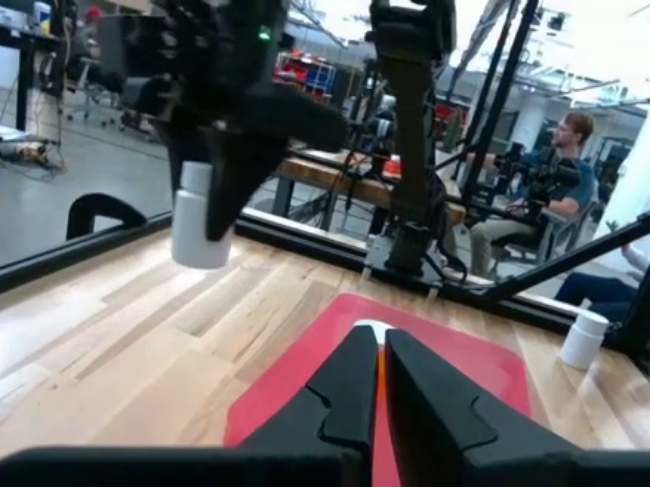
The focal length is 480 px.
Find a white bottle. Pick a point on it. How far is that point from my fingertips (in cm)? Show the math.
Where the fingertips would meet: pixel (385, 355), depth ≈ 11.0 cm
White bottle: pixel (197, 252), depth ≈ 33.5 cm
Ahead = object depth - fingertip depth = 33.5 - 11.0 = 22.5 cm
Right of the fingertips ≈ -11.0 cm
Down from the fingertips ≈ -3.2 cm
Straight-line distance = √(ahead² + right² + down²) = √(22.5² + (-11.0)² + (-3.2)²) = 25.2 cm
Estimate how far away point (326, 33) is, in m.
3.735
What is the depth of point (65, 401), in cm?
34.1
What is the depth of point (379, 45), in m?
0.529
